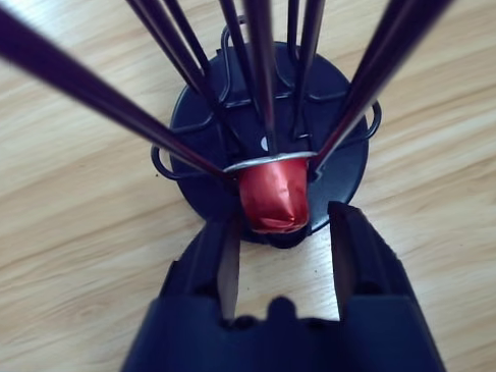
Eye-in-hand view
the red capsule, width The span of the red capsule from edge to edge is 2.5 centimeters.
